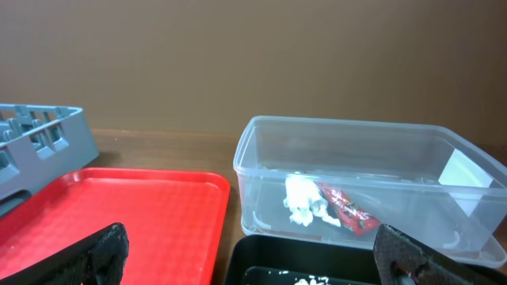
sideways offset of the red tray near (168, 204) from fingertips: Left: 12.8 centimetres
distance camera to the red tray near (168, 204): 39.3 centimetres
